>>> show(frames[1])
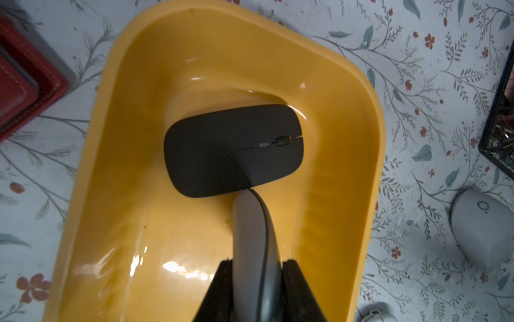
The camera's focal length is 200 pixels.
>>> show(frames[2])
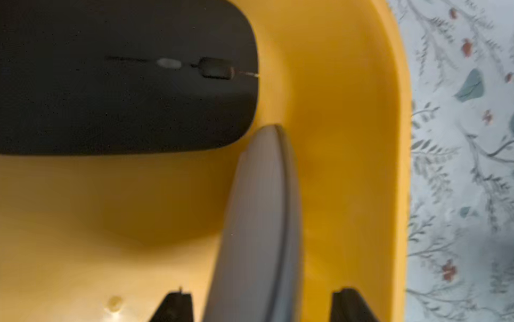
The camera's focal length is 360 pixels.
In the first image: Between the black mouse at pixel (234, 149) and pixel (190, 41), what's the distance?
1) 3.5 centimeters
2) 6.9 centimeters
2) 6.9 centimeters
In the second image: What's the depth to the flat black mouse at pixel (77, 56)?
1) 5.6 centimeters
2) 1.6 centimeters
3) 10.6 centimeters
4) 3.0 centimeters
3) 10.6 centimeters
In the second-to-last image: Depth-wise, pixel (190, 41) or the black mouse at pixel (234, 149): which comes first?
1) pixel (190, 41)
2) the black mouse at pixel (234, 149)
1) pixel (190, 41)
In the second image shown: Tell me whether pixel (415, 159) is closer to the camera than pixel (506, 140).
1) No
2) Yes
2) Yes
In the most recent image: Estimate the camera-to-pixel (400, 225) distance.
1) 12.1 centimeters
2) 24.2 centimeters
1) 12.1 centimeters
